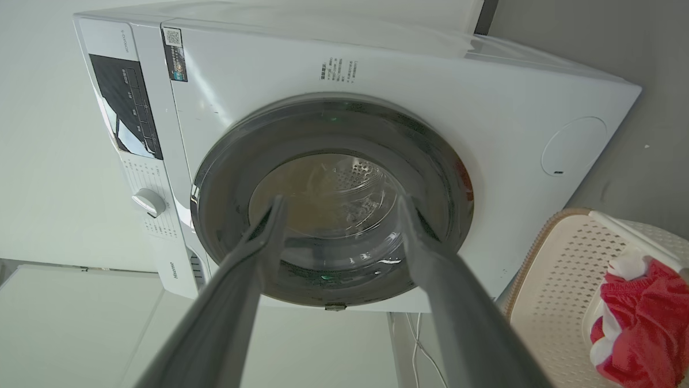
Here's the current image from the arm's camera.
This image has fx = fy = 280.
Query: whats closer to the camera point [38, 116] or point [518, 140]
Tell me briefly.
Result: Of point [38, 116] and point [518, 140], the one in front from the camera's view is point [518, 140].
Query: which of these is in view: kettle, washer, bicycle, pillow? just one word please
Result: washer
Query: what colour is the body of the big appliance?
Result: mostly white
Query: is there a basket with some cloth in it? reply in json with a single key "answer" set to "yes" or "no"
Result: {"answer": "yes"}
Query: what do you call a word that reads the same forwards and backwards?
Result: it's called a palindrome.
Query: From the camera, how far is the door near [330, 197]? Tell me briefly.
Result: The door near [330, 197] lies at roughly 22.9 inches from the camera.
